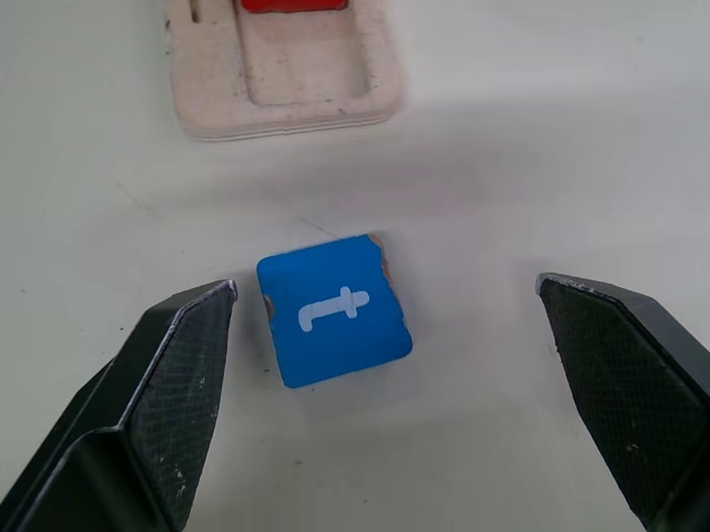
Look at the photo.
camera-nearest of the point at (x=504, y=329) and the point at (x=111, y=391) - the point at (x=111, y=391)
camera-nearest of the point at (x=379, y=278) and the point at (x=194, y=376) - the point at (x=194, y=376)
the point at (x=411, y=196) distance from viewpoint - 11.8 centimeters
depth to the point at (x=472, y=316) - 11.0 centimeters
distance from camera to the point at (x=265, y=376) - 10.2 centimeters
